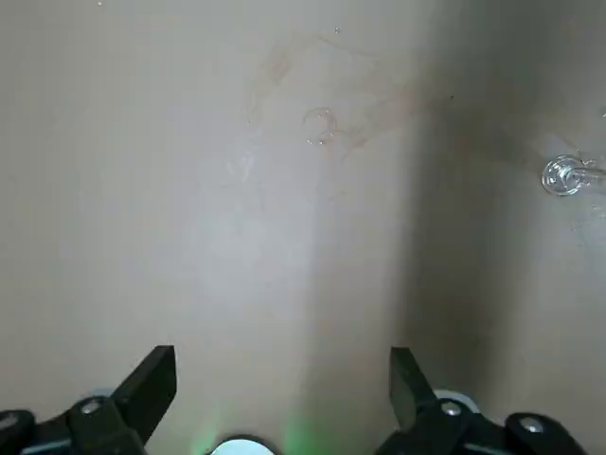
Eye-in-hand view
Tell me the distance from the viewpoint to point (535, 328).
59.7 cm
Say the depth of point (501, 304).
59.3 cm
What's the depth of point (485, 110) in this frame?
52.5 cm
So how far away from us is point (436, 63) in this picture?
51.7 cm
